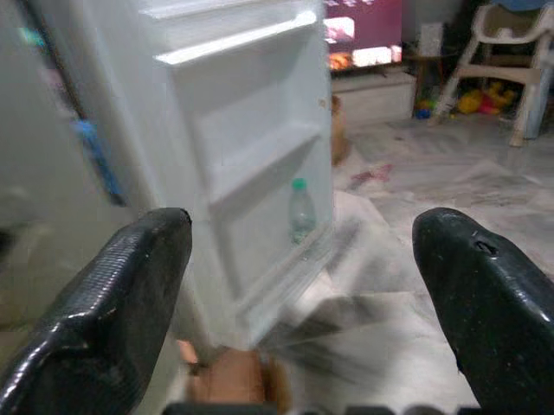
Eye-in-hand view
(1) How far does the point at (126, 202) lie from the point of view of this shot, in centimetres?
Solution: 52.5 centimetres
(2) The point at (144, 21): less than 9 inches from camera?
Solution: nope
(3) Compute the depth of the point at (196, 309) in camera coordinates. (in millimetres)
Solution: 676 millimetres
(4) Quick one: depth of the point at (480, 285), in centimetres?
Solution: 7.2 centimetres
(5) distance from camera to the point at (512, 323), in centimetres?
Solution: 6.3 centimetres
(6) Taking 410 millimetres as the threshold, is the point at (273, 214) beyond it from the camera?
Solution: yep
